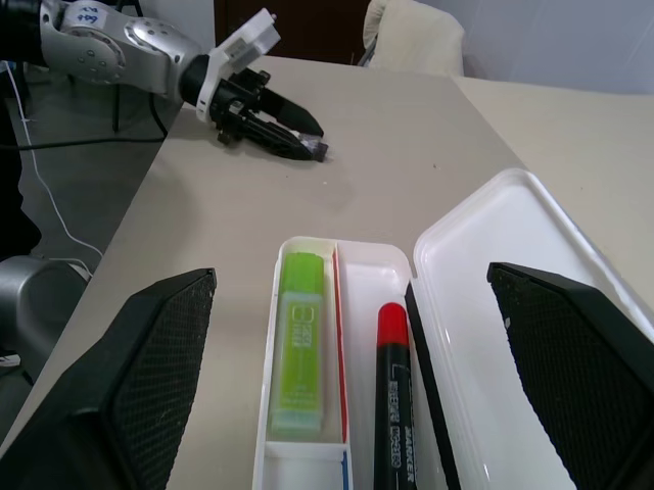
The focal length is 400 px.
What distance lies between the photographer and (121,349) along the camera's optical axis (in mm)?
61

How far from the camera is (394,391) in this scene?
0.172 metres

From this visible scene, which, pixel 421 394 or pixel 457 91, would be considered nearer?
pixel 421 394

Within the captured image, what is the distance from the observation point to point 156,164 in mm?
328

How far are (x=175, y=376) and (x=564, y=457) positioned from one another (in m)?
0.072

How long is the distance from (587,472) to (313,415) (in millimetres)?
114

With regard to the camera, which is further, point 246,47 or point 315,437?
point 246,47

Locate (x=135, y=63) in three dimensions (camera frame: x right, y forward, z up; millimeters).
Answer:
(-156, 334, 151)

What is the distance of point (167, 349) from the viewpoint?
70 mm

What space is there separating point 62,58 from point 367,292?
1.000 ft

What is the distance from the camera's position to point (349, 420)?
17.7 cm

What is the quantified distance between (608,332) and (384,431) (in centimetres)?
11.7

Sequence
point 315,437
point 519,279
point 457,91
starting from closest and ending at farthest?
point 519,279, point 315,437, point 457,91

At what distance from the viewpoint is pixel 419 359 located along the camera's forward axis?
0.196 m

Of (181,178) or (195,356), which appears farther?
(181,178)

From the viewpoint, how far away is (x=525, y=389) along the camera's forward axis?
0.086m

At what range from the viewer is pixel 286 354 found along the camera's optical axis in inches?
7.14

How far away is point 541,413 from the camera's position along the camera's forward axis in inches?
3.14

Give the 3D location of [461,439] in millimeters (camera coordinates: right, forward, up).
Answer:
(55, 158, -77)

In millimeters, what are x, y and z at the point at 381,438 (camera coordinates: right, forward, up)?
(24, 161, -78)

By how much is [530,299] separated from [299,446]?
113 mm

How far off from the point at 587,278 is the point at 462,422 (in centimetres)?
7.3

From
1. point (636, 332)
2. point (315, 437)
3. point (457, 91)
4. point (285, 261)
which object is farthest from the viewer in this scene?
point (457, 91)
